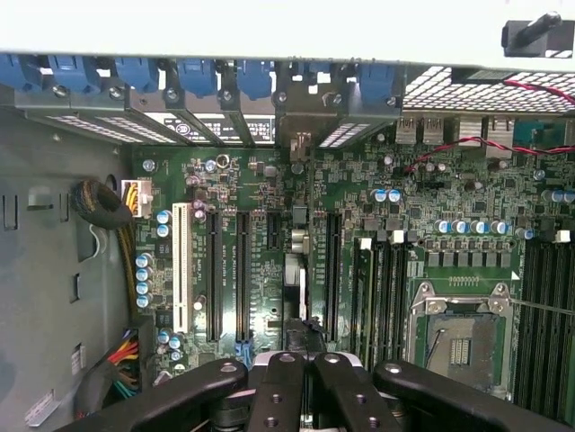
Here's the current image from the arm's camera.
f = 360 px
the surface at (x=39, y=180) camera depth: 15.5 cm.
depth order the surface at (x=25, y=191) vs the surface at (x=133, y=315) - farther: The surface at (x=133, y=315).
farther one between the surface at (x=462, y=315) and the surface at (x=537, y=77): The surface at (x=462, y=315).
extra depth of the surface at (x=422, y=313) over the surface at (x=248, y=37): 16.2 cm.
